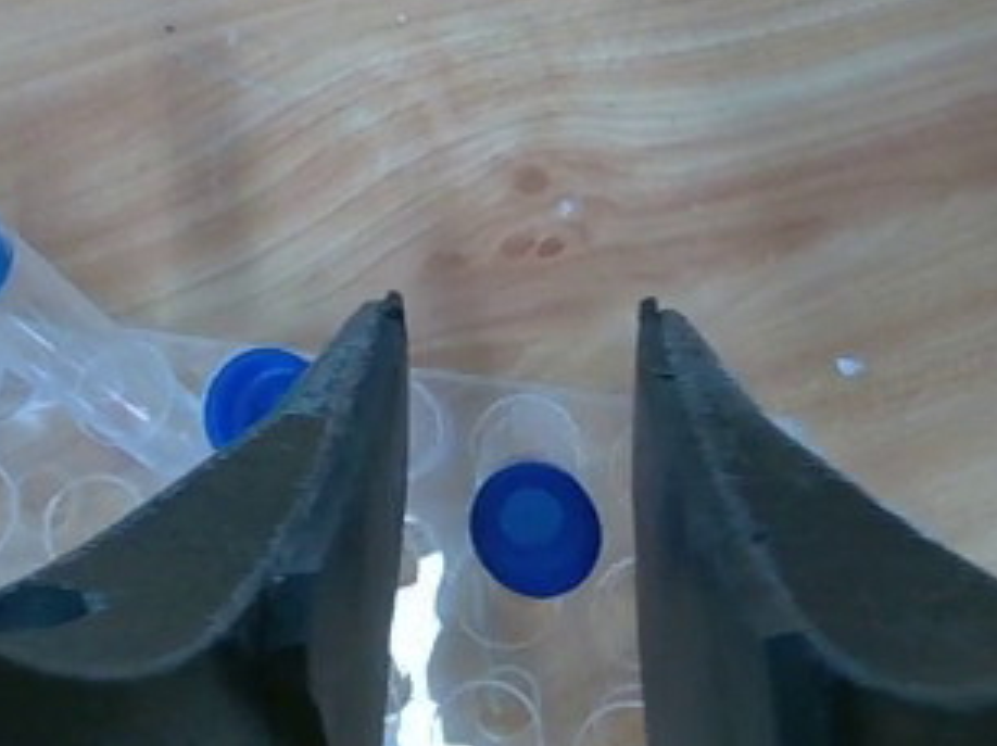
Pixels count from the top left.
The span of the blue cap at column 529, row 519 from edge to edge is 1.3 centimetres.
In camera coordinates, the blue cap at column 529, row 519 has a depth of 13.4 centimetres.
